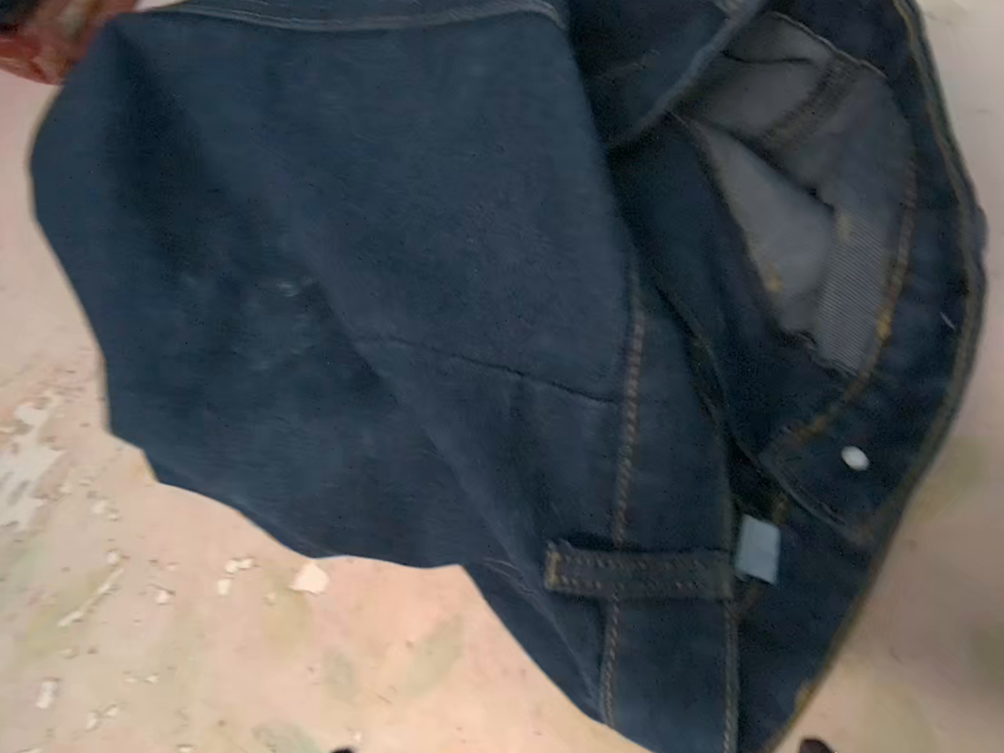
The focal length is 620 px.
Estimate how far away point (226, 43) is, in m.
0.231
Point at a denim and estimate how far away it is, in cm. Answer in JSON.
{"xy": [513, 226], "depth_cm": 18.3}
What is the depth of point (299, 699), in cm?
24.8
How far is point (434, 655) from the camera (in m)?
0.243
